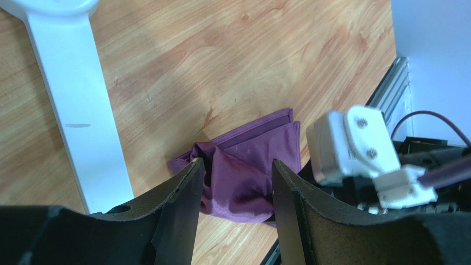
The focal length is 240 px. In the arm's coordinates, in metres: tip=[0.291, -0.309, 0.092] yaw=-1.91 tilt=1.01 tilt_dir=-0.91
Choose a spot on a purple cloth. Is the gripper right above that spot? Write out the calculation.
Purple cloth: pixel (239, 155)
Going straight down, the gripper lands at: (177, 149)
Offset right in the picture ≈ 0.072 m
Offset up in the picture ≈ -0.013 m
Picture right, in the arm's axes = (cos(yaw), sin(yaw)) = (cos(-1.91), sin(-1.91)) = (-0.333, -0.943)
Picture up, in the arm's axes = (-sin(yaw), cos(yaw)) = (0.943, -0.333)
Move = offset right × picture right + offset up × picture up = 0.072 × (-0.333, -0.943) + (-0.013) × (0.943, -0.333) = (-0.036, -0.064) m
Goal = tip + move = (0.291, -0.309) + (-0.036, -0.064) = (0.255, -0.373) m
Length of the move = √((-0.036)² + (-0.064)²) = 0.073 m
Lined up (within 0.02 m)? 0.073 ≥ 0.02, so no
